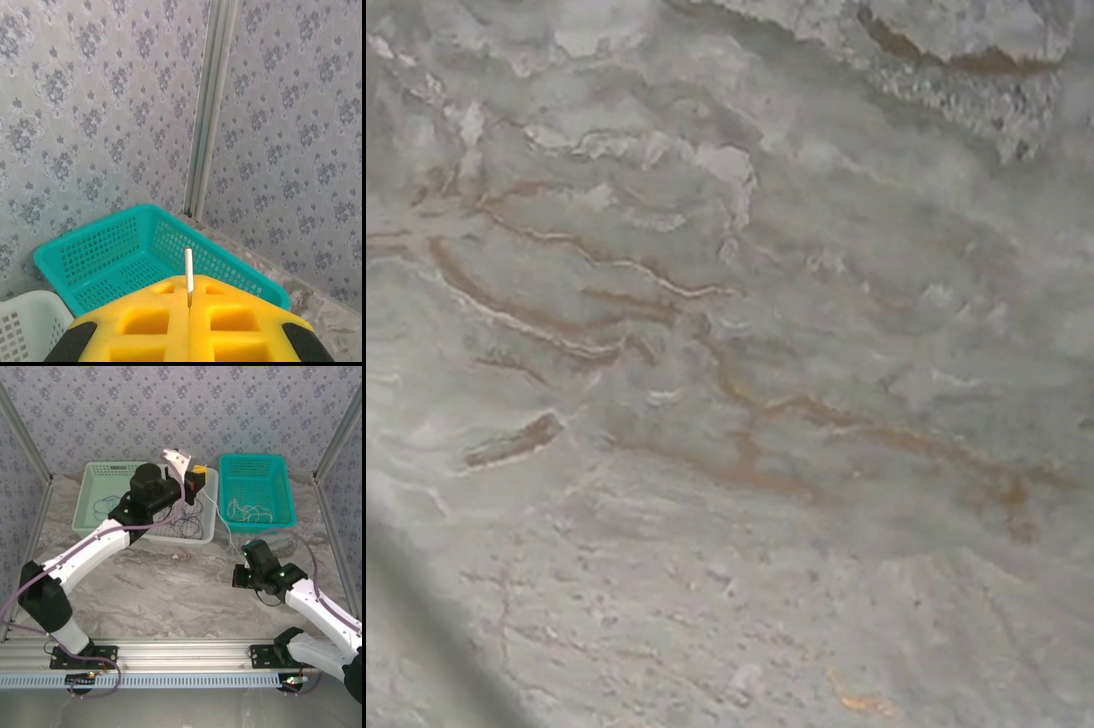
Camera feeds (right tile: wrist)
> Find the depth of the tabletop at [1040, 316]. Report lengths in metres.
about 0.182 m
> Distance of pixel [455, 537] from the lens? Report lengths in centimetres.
about 21.4 cm
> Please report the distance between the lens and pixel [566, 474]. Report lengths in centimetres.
about 20.7 cm
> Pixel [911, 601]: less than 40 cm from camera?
yes
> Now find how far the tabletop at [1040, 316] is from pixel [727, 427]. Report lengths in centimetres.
about 6.3 cm
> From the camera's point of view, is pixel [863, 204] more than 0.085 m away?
yes
